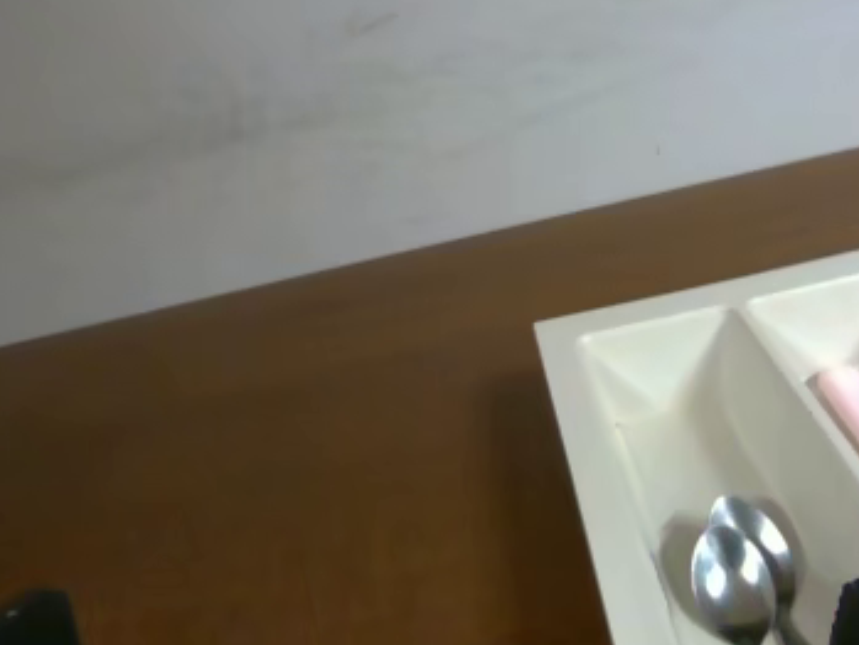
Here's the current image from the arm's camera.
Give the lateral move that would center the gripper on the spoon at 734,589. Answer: right: 9.4 centimeters
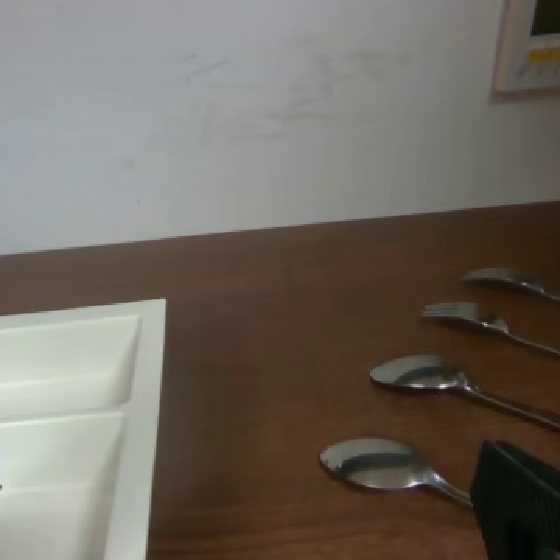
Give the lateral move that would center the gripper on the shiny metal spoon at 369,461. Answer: right: 8.3 centimeters
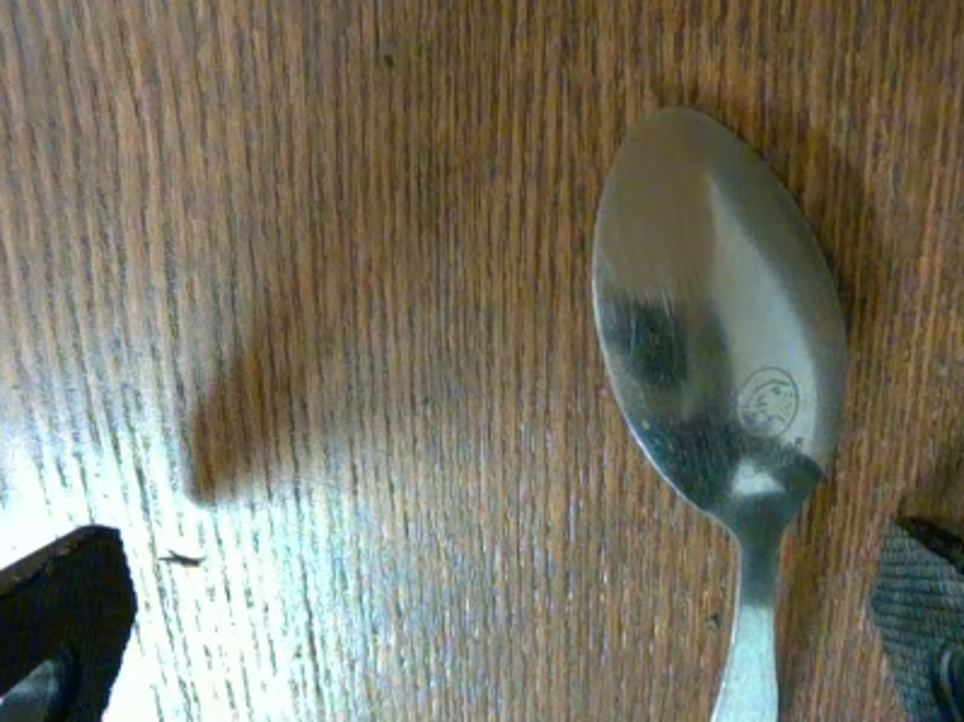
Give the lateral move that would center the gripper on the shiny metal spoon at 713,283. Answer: right: 2.3 centimeters
